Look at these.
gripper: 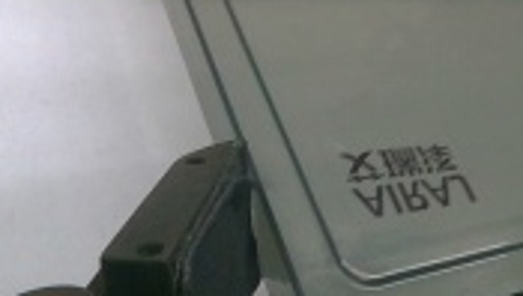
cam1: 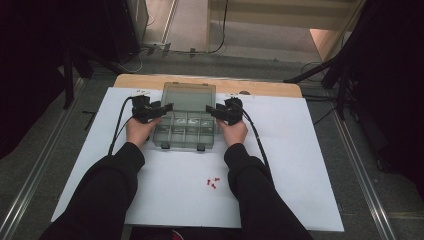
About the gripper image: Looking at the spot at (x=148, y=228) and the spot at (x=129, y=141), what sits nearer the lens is the spot at (x=148, y=228).
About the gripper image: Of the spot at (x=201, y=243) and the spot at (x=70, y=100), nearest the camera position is the spot at (x=201, y=243).
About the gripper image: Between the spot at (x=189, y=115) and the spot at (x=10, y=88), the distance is 3.8 centimeters.
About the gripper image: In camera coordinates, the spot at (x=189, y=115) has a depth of 15.7 centimeters.
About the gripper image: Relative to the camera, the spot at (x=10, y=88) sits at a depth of 15.2 centimeters.
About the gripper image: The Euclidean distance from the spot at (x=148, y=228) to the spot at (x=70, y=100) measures 8.0 centimeters.
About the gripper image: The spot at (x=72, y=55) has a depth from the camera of 16.3 centimeters.
